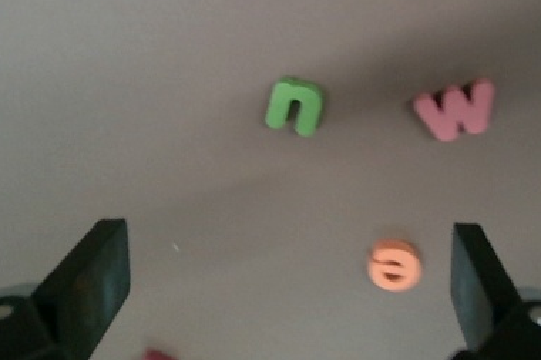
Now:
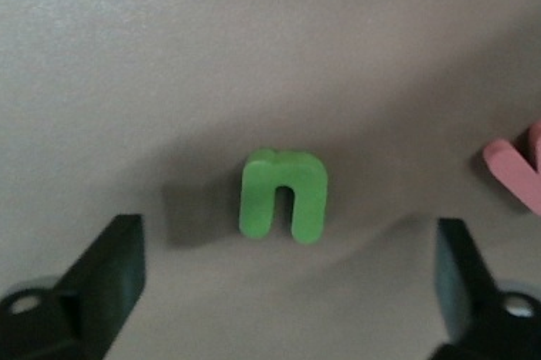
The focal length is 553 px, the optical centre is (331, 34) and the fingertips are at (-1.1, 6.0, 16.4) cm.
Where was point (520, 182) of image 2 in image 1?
[431, 119]
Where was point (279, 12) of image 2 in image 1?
out of view
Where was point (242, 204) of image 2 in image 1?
[270, 107]
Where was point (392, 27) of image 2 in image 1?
[375, 17]
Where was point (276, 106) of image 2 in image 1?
[299, 53]
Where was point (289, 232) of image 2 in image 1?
[294, 128]
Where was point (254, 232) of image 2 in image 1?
[273, 124]
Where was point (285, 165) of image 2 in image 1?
[298, 88]
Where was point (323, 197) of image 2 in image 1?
[318, 111]
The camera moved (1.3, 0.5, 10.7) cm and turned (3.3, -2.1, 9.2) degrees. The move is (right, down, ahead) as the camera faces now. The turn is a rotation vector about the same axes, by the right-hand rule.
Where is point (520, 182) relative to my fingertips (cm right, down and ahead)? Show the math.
Match in image 1: (431, 119)
Lens distortion: small
With the camera's turn undone = (431, 119) rotated by (-3.3, 2.1, -9.2) degrees = (468, 133)
Disparity in x = 468 − 520 = -52 px
Pixels from centre = 468 − 331 = 137 px
Depth = (focal length × move right − pixels from centre × move ahead) ÷ disparity = (553 × 1.3 − 137 × 10.7) ÷ (-52) = (718.9 − 1465.9) ÷ (-52) = -747 ÷ (-52) = 14.4 cm
Right of the camera = (x − centre x) × depth ÷ focal length = (520 − 331) × 14.4 ÷ 553 = 4.9 cm
Down from the camera = (y − centre y) × depth ÷ focal length = (182 − 34) × 14.4 ÷ 553 = 3.9 cm
Offset = (right, down, depth) − fingertips = (4.9, 3.9, 14.4) − (-1.1, 6.0, 16.4) = (6.0, -2.1, -2.0) cm
Would the fingertips close on that exact spot? no
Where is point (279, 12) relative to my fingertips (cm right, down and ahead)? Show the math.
Match in image 1: out of view, so can't triangulate
Depth by eye ≈ 14.7 cm
Right of the camera = (x − centre x) × depth ÷ focal length = (279 − 331) × 14.7 ÷ 553 = -1.4 cm
Down from the camera = (y − centre y) × depth ÷ focal length = (12 − 34) × 14.7 ÷ 553 = -0.6 cm
Offset = (right, down, depth) − fingertips = (-1.4, -0.6, 14.7) − (-1.1, 6.0, 16.4) = (-0.3, -6.6, -1.7) cm
Would the fingertips close on that exact spot? no
